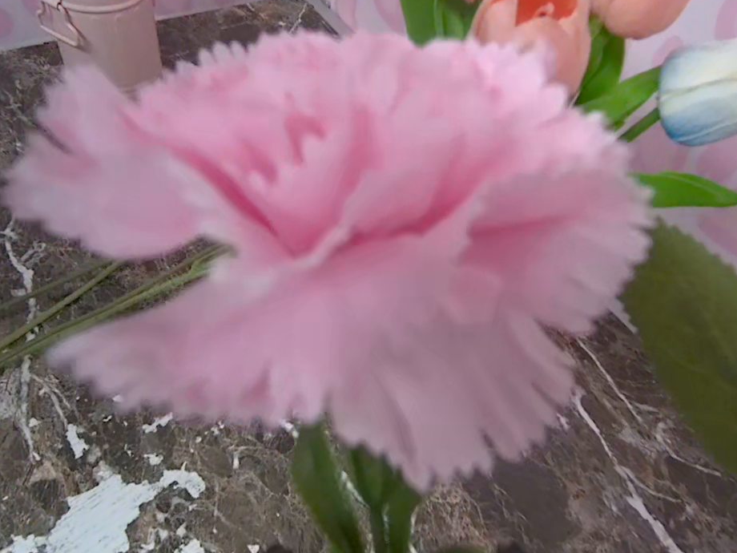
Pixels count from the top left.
- depth from camera for the spot at (680, 131)
Reply in plain English.
- From where the picture was taken, the spot at (680, 131) is about 19.5cm away.
- Is the spot at (694, 93) nearer to the camera than the spot at (255, 549), or the other way round? Reply in plain English.
- Looking at the spot at (255, 549) and the spot at (694, 93), what sits nearer the lens is the spot at (694, 93).
- Estimate depth: the spot at (639, 426). Reply in plain English.
- Measured from the camera, the spot at (639, 426) is 43.9cm away.
